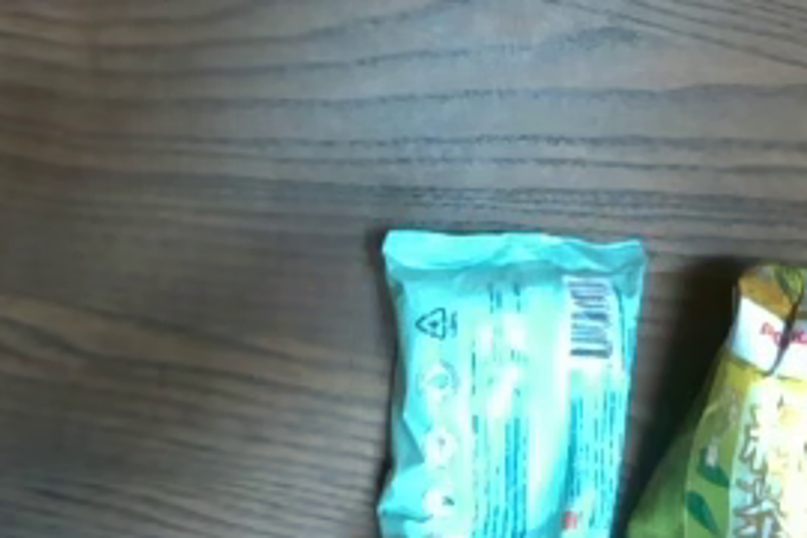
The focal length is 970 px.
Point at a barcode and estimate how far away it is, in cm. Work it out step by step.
Position in the image: (587, 291)
Endpoints: (591, 279), (591, 357)
Size in pixels = 357 - 279 = 78 px
Real size ≈ 2.3 cm
Distance = focal length * real size / size in pixels = 970 * 2.3 / 78 = 28.6 cm
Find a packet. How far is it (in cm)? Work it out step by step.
Position in the image: (515, 303)
Endpoints: (391, 442), (621, 458)
Size in pixels = sqrt((621 - 391)^2 + (458 - 442)^2) = 231 px
Real size ≈ 6.9 cm
Distance = focal length * real size / size in pixels = 970 * 6.9 / 231 = 29.0 cm
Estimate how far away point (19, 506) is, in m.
0.287
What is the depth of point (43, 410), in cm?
28.7
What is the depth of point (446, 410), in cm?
28.6
